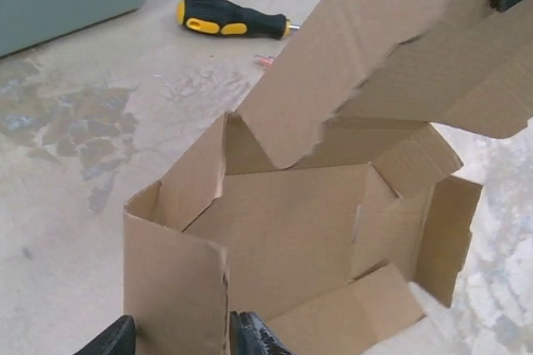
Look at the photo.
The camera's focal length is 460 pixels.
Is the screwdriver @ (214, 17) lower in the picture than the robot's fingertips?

No.

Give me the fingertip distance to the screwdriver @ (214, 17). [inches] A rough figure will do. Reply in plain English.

The gap between the jaw tips and the screwdriver @ (214, 17) is about 13 inches.

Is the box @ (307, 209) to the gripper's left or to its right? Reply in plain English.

To reach the box @ (307, 209), the hand has to go right.

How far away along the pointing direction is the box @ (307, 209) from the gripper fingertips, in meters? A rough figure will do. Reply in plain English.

Along where the gripper points, the separation between its tips and the box @ (307, 209) is 0.12 meters.

